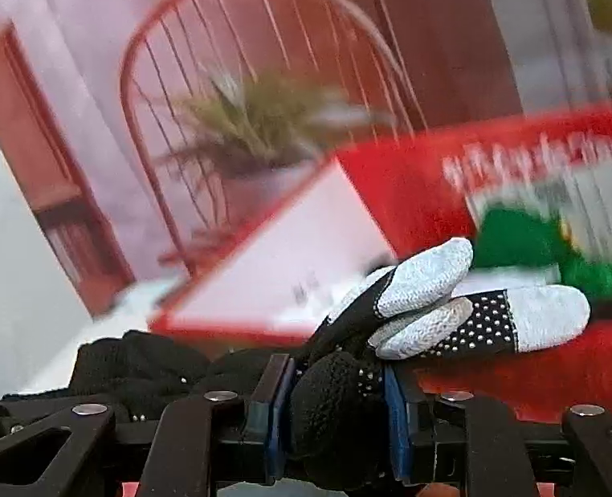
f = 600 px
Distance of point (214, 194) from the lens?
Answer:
807 millimetres
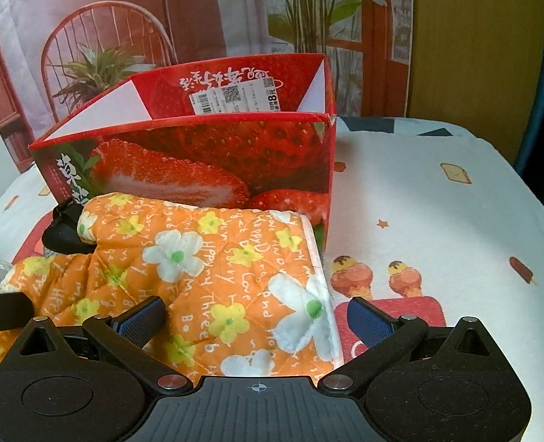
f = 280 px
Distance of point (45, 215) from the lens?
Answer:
329 millimetres
